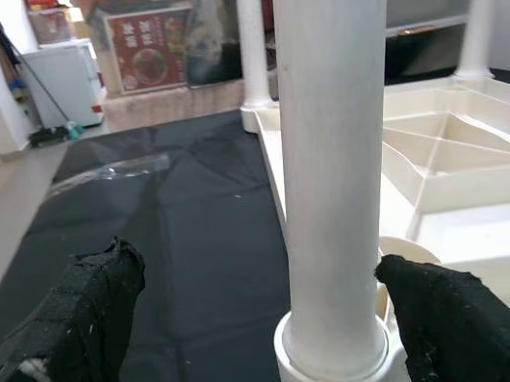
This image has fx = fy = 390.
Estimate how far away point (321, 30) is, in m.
0.109
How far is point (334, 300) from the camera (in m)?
0.152
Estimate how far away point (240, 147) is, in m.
0.545
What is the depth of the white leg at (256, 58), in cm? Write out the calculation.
Real size ≈ 3.7 cm
Opposite edges: (241, 59), (265, 58)
Apparent size = √((265 − 241)² + (59 − 58)²) = 24 px
Depth = focal length × real size ÷ apparent size = 390 × 3.7 ÷ 24 = 60.1 cm
